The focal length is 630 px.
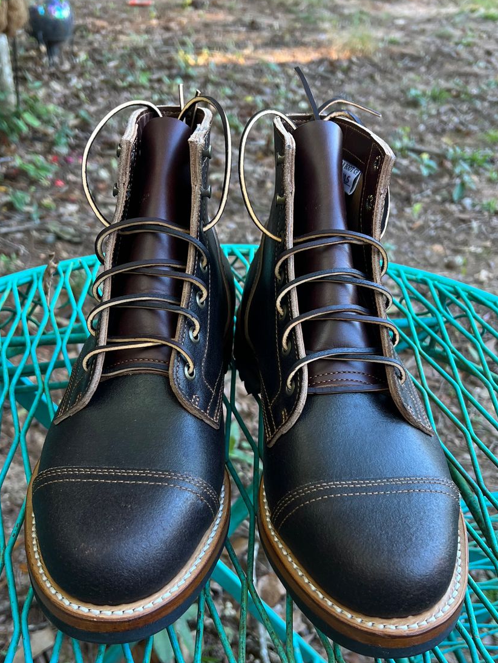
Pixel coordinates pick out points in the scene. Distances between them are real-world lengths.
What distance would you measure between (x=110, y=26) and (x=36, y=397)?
12.7 feet

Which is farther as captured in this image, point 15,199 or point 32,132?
point 32,132

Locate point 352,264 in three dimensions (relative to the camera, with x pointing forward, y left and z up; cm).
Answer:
(82, -13, 8)

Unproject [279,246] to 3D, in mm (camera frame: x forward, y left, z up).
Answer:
(847, -41, 111)

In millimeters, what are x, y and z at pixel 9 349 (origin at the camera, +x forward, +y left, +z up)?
(1061, 401, -32)

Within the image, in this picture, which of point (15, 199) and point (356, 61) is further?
point (356, 61)

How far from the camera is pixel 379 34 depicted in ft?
14.6

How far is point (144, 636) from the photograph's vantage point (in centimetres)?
60

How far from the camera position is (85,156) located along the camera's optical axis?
858 millimetres

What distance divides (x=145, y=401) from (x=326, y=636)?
32 cm

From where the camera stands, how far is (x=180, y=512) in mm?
618

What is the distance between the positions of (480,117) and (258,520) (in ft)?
10.3

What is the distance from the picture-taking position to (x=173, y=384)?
28.1 inches

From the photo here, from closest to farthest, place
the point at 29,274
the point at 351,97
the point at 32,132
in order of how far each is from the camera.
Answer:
the point at 29,274
the point at 32,132
the point at 351,97

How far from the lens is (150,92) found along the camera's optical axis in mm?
3258

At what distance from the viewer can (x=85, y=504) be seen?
604mm

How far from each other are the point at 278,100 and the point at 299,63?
0.69 meters

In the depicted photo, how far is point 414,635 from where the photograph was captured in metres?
0.58

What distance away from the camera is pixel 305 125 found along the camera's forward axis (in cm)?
84

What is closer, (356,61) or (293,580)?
(293,580)

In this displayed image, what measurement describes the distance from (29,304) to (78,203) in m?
1.42

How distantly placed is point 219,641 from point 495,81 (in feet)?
11.8

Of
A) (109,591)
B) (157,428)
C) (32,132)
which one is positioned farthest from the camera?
(32,132)
